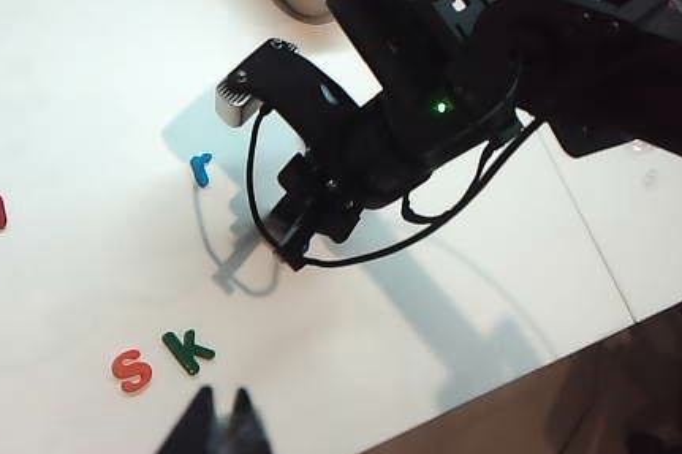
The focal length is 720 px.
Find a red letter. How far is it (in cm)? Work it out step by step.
Location: (125, 366)
Opposite edges: (121, 353), (141, 387)
Size in the image = sqrt((141 - 121)^2 + (387 - 353)^2) = 39 px
Real size ≈ 2.4 cm
Distance from the camera = focal length * real size / size in the image = 720 * 2.4 / 39 = 44.3 cm
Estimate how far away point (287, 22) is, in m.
0.628
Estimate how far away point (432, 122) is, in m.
0.377
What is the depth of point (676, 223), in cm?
72.9
